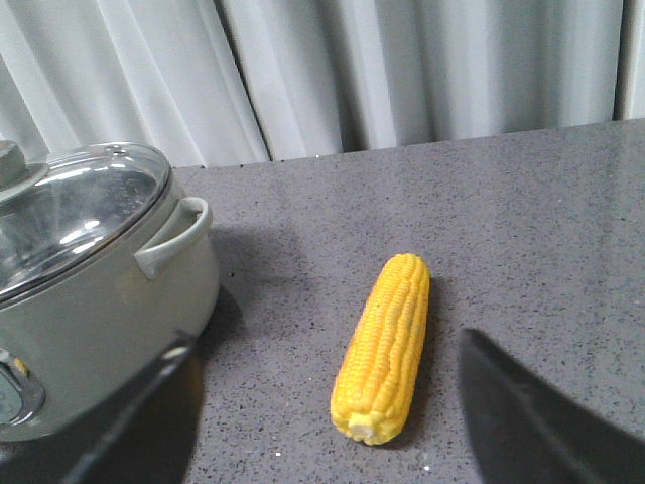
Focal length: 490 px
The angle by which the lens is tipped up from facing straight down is 56 degrees.
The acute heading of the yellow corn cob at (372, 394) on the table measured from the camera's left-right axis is 68 degrees.
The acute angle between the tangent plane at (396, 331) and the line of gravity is 63 degrees.
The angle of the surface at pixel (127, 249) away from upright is 10 degrees.
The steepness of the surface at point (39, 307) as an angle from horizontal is 86 degrees.
